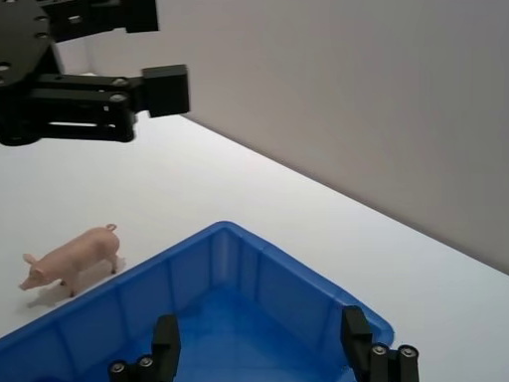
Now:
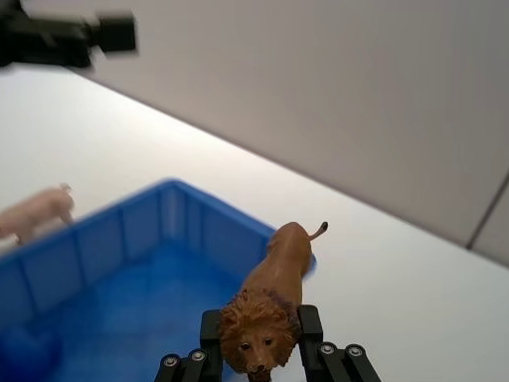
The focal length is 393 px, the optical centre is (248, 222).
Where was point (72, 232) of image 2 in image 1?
[114, 287]
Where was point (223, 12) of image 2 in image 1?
[284, 29]
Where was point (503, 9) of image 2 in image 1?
out of view
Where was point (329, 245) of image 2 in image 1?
[404, 296]
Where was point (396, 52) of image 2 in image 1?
[491, 70]
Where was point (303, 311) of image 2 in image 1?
on the gripper
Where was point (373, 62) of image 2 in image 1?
[460, 82]
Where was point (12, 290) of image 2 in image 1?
[48, 354]
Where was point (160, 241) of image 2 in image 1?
[211, 287]
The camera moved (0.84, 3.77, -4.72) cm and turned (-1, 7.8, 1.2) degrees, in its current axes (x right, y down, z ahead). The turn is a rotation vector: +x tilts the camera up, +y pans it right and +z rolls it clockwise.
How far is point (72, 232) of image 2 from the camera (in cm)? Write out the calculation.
Same point in image 1: (114, 287)
Lens distortion: small
With the camera's turn undone = (114, 287) rotated by (1, -7.8, -1.2) degrees = (53, 287)
Disparity in y = 287 - 232 = 55 px
Pixels from centre = 287 - 222 = 65 px
Depth = (focal length * move down - pixels from centre * move ahead) / disparity = (393 * 3.77 - 65 * (-4.72)) / 55 = (1481.61 - (-306.8)) / 55 = 1788.41 / 55 = 32.5 cm
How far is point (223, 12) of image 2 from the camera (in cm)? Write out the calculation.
Same point in image 1: (284, 29)
Lens distortion: small
With the camera's turn undone = (284, 29) rotated by (1, -7.8, -1.2) degrees = (226, 21)
Disparity in y = 21 - 12 = 9 px, too small to triangulate
Depth ≈ 56.0 cm
